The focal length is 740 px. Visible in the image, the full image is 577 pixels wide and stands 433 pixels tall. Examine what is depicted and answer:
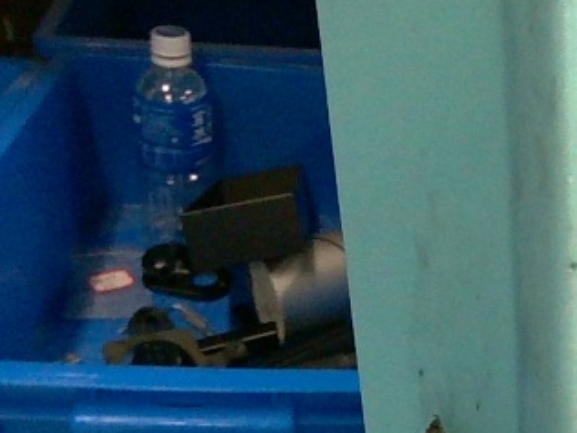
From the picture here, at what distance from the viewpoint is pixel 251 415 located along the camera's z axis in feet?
1.153

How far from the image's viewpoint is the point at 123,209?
2.435 feet

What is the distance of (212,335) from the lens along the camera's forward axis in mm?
599

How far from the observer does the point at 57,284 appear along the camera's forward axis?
2.063 feet

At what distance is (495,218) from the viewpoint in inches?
2.70

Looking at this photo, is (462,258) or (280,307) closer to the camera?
(462,258)

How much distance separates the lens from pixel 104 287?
25.74 inches

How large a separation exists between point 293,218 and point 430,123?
0.478m

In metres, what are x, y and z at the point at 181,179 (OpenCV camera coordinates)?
(-0.089, -0.030, 0.665)

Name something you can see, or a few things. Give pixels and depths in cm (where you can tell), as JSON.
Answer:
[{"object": "bottle", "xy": [174, 114], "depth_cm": 63.4}, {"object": "topmost crate", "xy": [88, 386]}]

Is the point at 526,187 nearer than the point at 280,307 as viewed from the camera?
Yes

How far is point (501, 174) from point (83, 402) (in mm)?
324

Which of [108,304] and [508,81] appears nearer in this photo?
[508,81]

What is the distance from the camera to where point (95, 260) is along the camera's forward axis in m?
0.681

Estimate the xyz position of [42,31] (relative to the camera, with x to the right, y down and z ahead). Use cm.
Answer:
(-20.3, -15.4, 68.2)

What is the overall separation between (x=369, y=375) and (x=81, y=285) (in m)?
0.551

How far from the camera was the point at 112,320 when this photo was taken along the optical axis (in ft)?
2.043

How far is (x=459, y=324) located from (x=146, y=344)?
0.493 meters
